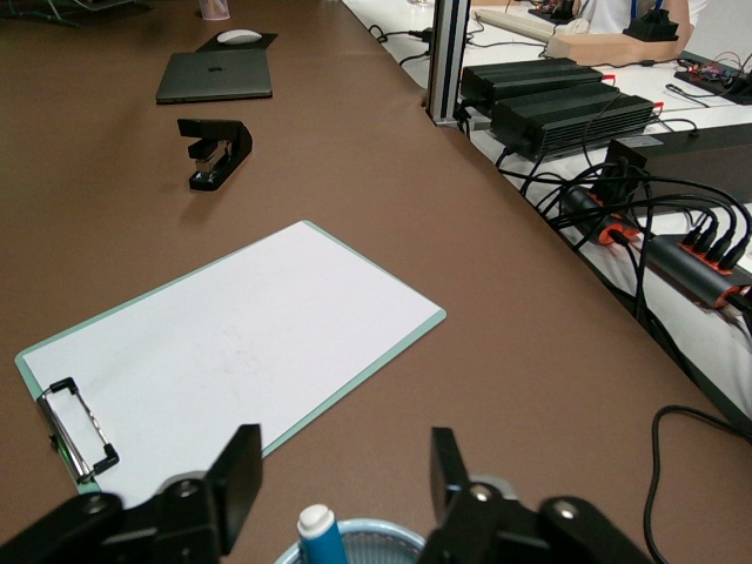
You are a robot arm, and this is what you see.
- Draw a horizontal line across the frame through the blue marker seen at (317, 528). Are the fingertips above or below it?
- Above.
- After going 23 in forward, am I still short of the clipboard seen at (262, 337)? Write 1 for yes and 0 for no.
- 0
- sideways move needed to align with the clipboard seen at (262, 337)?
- Left by 8.9 cm.
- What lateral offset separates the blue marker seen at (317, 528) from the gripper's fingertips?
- Left by 1.2 cm.
